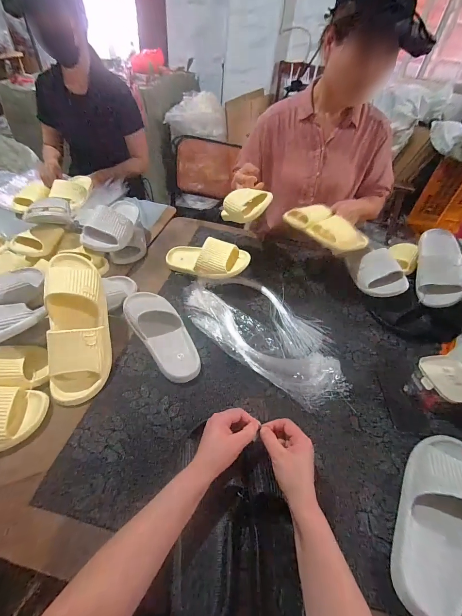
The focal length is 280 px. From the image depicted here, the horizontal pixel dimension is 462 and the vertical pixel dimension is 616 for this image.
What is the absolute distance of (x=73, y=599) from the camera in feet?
1.041

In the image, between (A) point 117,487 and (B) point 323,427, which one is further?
(B) point 323,427

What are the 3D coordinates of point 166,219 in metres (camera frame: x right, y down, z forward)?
(-0.239, -0.325, 1.051)

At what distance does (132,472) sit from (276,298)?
52.7 centimetres

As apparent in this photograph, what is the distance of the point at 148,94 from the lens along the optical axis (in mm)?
1966

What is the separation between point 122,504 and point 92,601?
0.129 meters

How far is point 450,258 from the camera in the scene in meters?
0.759

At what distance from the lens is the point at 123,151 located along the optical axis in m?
1.238

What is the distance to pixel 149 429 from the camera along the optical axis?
526mm

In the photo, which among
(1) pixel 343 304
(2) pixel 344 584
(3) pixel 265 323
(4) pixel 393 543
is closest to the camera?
(2) pixel 344 584

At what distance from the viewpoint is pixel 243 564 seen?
0.394m

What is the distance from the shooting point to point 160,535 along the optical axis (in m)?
0.370

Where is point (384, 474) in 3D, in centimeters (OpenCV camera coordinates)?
(27.6, 29.9, 51.3)

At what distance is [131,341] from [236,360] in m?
0.245

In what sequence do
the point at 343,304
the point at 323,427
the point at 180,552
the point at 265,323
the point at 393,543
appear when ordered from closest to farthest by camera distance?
the point at 180,552 < the point at 393,543 < the point at 323,427 < the point at 265,323 < the point at 343,304

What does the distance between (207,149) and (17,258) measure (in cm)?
190.9

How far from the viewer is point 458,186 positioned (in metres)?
2.199

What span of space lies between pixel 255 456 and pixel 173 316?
0.348 meters

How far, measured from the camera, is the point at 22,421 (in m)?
0.503

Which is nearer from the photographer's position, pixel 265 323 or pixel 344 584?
pixel 344 584

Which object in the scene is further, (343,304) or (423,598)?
(343,304)

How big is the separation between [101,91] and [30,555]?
1.379m

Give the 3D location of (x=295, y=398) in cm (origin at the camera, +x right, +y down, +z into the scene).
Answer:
(13.2, 18.6, 58.6)
